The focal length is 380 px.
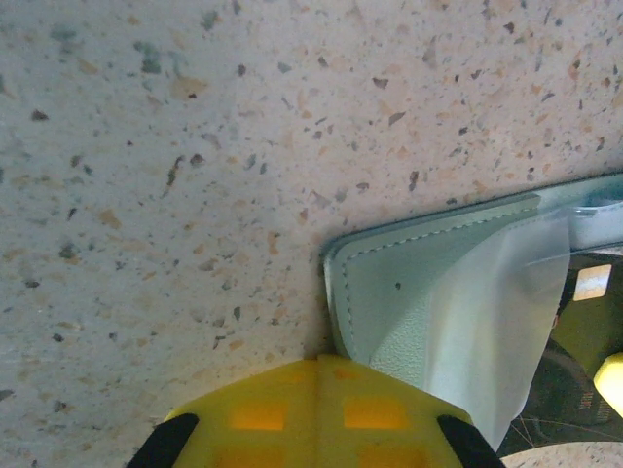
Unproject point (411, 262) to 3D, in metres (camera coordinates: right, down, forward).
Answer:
(0.022, 0.007, 0.084)

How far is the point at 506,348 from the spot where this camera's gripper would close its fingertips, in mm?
55

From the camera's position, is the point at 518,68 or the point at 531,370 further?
the point at 531,370

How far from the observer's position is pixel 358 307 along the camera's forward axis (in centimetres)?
8.3

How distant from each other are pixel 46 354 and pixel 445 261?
3.23 inches

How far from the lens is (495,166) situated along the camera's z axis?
8.8 cm

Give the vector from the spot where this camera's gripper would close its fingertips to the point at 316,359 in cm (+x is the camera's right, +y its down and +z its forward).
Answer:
(0.0, -0.6, -0.7)

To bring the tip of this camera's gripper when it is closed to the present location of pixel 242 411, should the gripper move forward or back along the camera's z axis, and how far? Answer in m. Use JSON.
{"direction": "back", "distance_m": 0.024}

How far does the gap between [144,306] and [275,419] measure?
3.2 cm

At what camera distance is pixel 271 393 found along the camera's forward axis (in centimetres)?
7.0

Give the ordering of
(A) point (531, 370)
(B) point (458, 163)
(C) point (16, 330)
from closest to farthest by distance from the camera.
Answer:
(C) point (16, 330) → (B) point (458, 163) → (A) point (531, 370)

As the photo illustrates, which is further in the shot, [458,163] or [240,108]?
[458,163]

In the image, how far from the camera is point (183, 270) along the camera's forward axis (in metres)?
0.069

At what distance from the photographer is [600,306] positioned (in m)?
0.106

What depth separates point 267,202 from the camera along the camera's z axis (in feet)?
0.231

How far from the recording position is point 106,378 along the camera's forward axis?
2.81 inches

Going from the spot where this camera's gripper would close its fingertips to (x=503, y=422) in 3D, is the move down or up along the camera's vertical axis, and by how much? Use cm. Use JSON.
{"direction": "down", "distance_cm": 2.5}

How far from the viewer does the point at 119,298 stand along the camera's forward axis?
0.067 m

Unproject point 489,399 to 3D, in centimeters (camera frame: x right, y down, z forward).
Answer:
(5.2, 4.8, 11.0)

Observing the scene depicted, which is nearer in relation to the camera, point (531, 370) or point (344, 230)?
point (344, 230)

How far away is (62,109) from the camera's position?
0.176 feet

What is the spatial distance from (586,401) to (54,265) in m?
0.156

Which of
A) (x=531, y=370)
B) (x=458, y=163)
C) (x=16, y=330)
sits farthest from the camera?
(x=531, y=370)

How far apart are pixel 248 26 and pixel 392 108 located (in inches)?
1.19

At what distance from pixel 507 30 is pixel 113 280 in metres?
0.090

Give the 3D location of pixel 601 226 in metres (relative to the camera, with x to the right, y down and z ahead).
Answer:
(0.076, -0.002, 0.099)

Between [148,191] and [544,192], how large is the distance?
93 millimetres
